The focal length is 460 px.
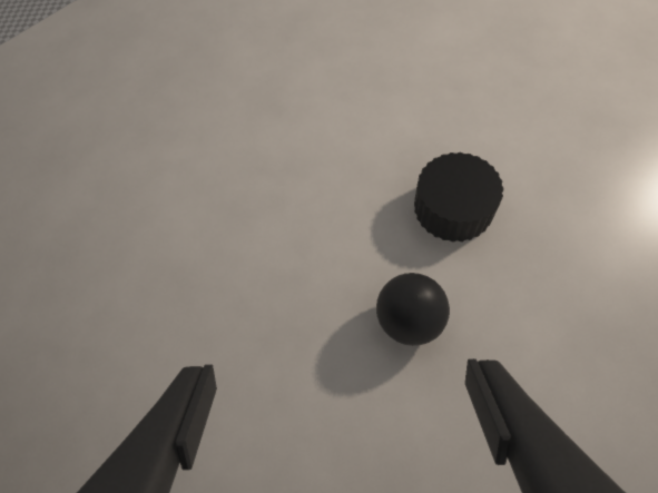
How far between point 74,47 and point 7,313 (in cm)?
27.0

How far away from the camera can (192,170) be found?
1.176 ft

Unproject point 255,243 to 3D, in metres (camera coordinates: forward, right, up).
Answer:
(0.325, -0.052, 0.003)

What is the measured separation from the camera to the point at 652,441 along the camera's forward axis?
0.251 metres

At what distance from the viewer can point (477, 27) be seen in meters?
0.403

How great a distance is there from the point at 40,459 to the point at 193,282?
0.136 metres

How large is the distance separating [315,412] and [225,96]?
27.0 cm

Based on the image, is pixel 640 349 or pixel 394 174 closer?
pixel 640 349

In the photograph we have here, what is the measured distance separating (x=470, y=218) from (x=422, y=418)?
12.4cm

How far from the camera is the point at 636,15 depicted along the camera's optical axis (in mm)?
393

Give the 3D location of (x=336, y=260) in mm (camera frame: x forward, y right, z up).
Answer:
(314, 5, -10)

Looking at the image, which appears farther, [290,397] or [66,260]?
[66,260]

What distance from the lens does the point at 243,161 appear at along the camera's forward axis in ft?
1.175

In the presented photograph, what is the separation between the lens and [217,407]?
277mm

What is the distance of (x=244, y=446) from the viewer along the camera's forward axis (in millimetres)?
266

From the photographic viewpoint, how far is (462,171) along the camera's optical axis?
304 millimetres

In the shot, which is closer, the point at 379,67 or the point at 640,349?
the point at 640,349
